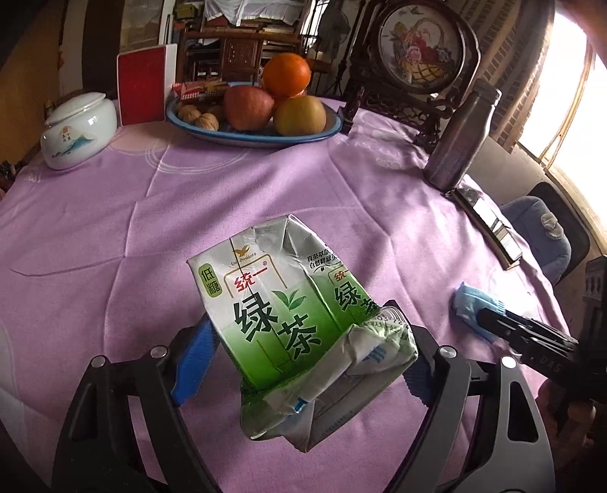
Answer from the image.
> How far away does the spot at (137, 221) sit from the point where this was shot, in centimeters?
17.3 centimeters
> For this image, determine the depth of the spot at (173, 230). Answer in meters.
0.176 meters
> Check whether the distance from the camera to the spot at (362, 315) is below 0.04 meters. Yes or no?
No
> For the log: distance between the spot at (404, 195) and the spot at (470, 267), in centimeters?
13.3 centimeters
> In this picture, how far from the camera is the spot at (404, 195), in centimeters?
29.6 centimeters
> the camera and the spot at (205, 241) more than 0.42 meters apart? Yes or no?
No
